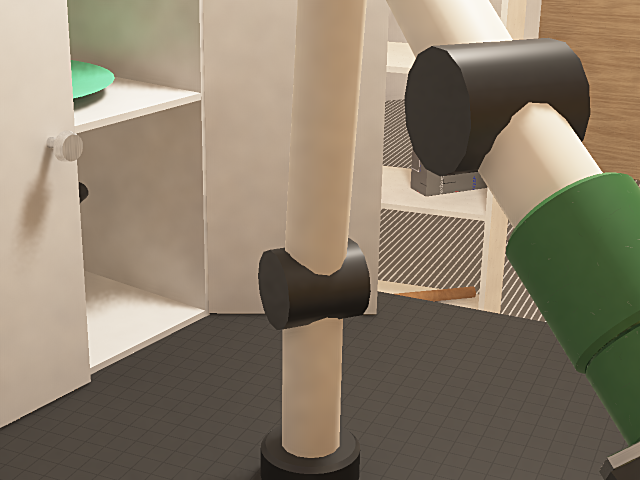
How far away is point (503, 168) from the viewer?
1.664 feet

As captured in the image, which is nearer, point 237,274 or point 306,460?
point 306,460

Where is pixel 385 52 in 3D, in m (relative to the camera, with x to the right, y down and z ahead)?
(0.068, -0.194, 1.116)

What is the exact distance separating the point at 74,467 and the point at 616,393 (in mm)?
588

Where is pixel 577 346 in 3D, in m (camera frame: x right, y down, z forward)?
(0.112, 0.046, 0.469)

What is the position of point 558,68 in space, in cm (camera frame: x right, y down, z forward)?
(11.6, -8.3, 52.2)

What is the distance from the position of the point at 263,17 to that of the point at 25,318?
38.5 centimetres

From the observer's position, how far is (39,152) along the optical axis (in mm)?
941

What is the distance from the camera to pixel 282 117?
1137 millimetres

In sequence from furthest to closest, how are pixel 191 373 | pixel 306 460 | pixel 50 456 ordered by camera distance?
pixel 191 373 → pixel 50 456 → pixel 306 460

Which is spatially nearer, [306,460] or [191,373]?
[306,460]

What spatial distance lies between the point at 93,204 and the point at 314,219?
0.540 m

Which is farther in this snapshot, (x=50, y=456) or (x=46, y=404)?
(x=46, y=404)

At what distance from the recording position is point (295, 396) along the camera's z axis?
862 millimetres

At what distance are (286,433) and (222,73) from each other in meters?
0.414

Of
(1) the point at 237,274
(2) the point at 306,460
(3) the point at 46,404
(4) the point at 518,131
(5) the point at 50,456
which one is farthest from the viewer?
(1) the point at 237,274

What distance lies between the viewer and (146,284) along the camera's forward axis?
1.255 meters

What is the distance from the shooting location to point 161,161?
1184mm

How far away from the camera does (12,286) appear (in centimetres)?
94.9

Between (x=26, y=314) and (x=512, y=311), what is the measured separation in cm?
217.6

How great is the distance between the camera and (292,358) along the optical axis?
0.852 metres

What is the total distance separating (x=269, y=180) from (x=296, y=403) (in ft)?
1.173

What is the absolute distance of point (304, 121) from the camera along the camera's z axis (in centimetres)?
77.1
